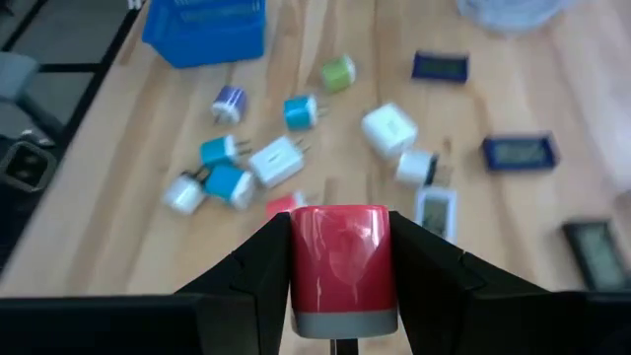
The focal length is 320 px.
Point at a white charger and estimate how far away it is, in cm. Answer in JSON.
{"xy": [390, 129], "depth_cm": 32.3}
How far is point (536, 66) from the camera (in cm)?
37.7
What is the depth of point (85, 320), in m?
0.034
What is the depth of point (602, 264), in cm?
25.8
